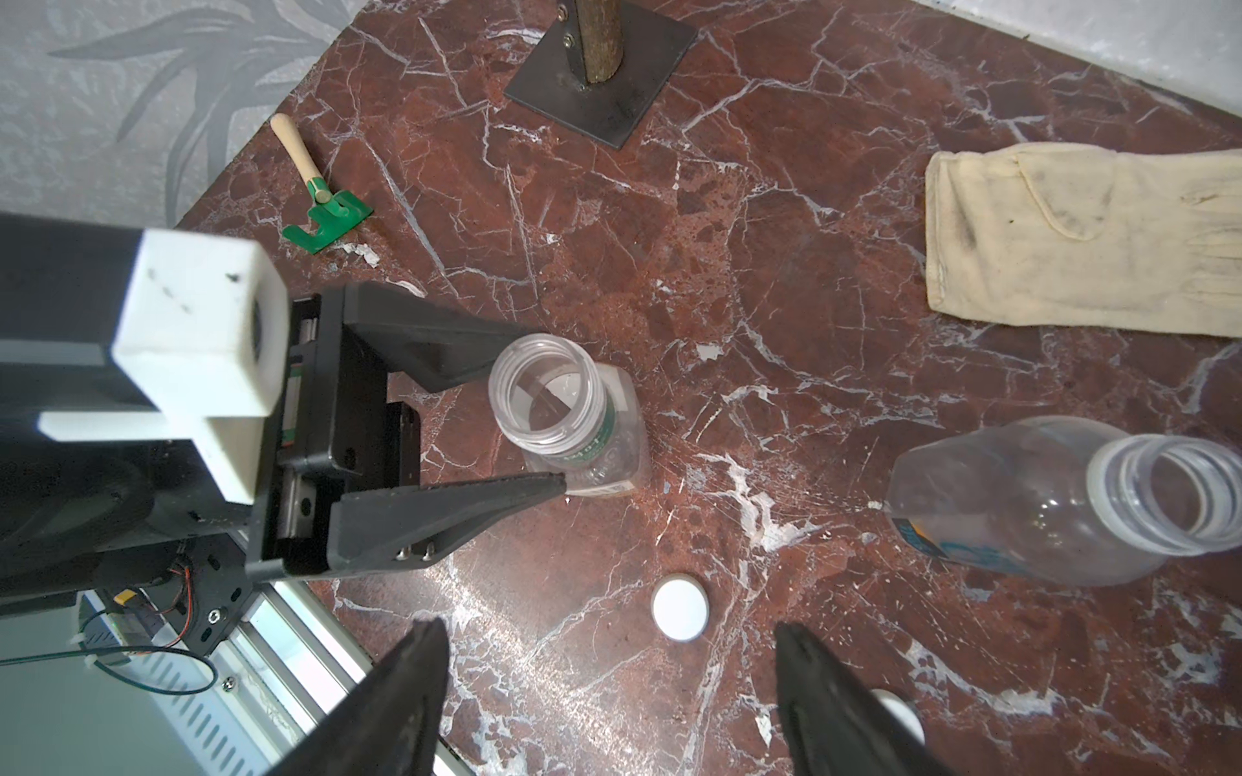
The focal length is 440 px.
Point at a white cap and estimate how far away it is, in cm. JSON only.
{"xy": [679, 602], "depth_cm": 30.6}
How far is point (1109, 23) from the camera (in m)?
0.365
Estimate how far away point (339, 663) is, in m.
0.341
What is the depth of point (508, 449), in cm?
36.2
